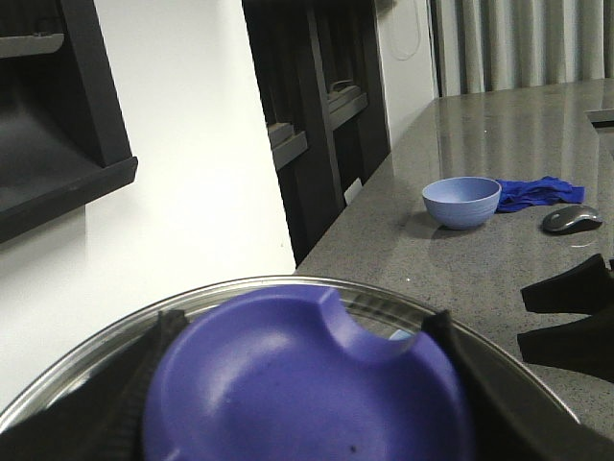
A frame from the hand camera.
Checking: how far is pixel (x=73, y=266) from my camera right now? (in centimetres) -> From where the picture was taken, pixel (x=73, y=266) is about 44.7 centimetres away.
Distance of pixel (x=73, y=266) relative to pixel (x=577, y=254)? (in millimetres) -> Straight-line distance, pixel (x=577, y=254) to pixel (x=73, y=266): 737 millimetres.
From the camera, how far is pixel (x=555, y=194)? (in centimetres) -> From the lens, pixel (x=555, y=194) is about 96.7 centimetres away.
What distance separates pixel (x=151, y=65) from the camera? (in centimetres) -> The camera sees pixel (x=151, y=65) at a depth of 53.4 centimetres.
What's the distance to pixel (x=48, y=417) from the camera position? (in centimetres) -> The depth of pixel (x=48, y=417) is 7.4 centimetres.
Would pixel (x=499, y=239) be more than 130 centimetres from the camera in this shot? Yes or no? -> No
